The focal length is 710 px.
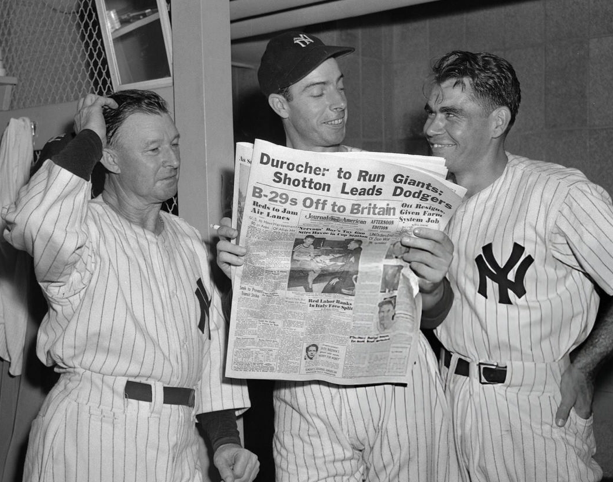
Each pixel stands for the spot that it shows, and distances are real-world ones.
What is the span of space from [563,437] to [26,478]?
1.22 metres

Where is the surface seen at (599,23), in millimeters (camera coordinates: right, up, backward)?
(1519, 1129, -3707)

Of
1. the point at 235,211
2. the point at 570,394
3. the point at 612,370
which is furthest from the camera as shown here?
the point at 612,370

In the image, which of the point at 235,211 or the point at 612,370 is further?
the point at 612,370

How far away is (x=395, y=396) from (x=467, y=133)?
2.20 ft

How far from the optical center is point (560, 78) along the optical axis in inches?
151

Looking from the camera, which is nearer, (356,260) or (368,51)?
(356,260)

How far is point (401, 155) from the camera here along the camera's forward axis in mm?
1333

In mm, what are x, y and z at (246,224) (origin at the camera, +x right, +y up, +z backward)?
(-118, 32, -1395)

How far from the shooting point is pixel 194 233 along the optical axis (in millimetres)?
1736

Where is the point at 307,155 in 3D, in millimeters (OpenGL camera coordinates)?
(1, 163, -1343)

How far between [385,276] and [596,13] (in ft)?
9.42

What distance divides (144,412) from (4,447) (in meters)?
0.98

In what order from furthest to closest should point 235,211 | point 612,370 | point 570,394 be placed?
point 612,370 → point 570,394 → point 235,211

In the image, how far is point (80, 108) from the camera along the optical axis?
1505mm

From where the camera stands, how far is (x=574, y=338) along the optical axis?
1.73m

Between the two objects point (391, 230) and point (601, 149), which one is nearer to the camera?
point (391, 230)

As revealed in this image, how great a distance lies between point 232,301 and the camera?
1.45 metres

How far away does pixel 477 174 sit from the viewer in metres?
1.80

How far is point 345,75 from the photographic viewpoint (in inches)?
165

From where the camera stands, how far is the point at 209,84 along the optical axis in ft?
5.87

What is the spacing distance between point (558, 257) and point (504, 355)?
0.26 m

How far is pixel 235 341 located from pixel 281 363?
11cm
